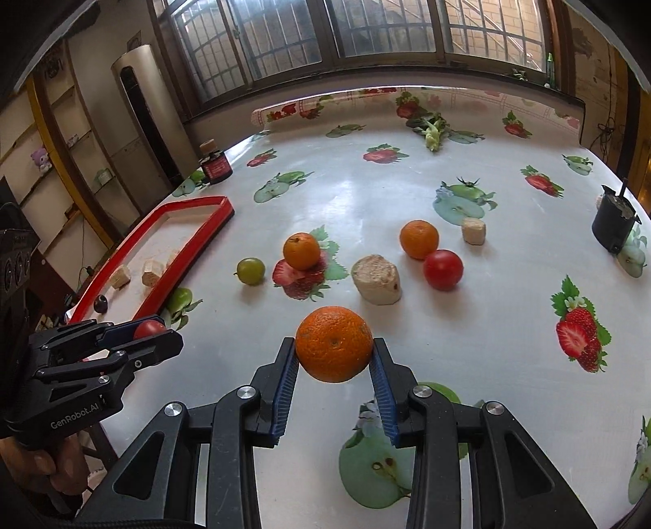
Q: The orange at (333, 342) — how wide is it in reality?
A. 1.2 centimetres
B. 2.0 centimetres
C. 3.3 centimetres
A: C. 3.3 centimetres
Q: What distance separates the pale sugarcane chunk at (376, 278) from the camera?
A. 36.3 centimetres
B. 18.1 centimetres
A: B. 18.1 centimetres
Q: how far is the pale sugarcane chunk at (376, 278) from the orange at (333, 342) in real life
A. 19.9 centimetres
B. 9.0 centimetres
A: B. 9.0 centimetres
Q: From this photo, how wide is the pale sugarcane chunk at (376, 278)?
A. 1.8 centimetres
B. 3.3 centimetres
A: B. 3.3 centimetres
